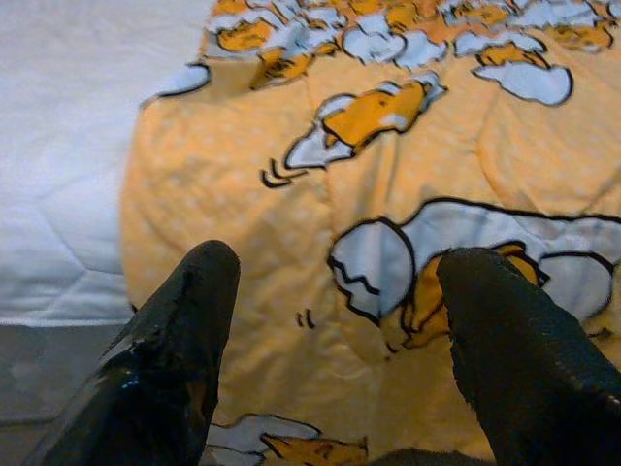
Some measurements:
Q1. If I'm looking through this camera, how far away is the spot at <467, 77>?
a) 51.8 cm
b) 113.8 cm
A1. a

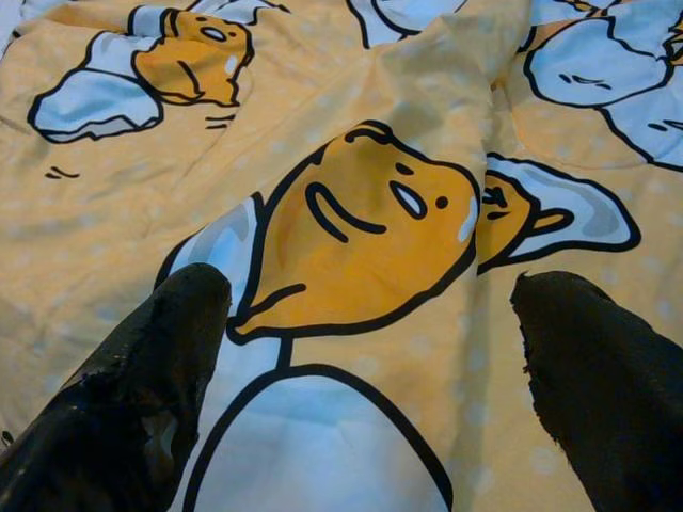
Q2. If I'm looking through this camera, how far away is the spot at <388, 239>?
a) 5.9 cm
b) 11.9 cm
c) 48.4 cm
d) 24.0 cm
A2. d

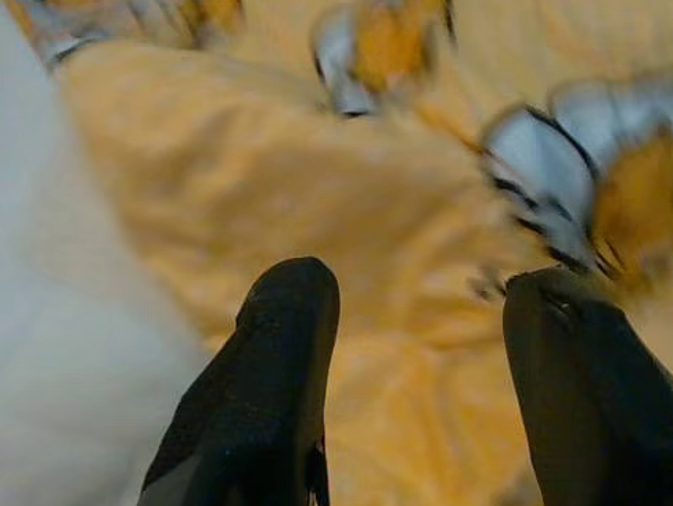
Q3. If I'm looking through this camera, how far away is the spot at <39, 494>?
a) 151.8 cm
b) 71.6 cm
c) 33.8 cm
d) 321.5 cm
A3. c

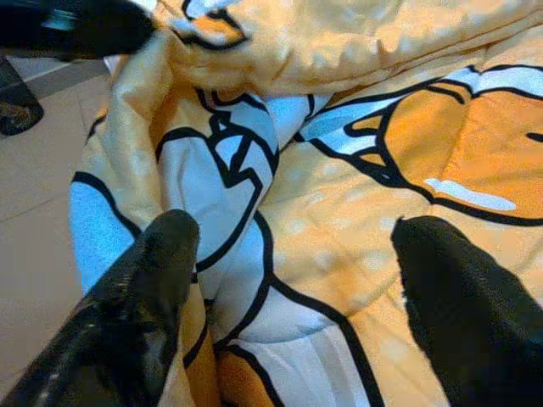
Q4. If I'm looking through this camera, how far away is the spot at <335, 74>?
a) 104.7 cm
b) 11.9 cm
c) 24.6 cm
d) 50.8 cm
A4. c

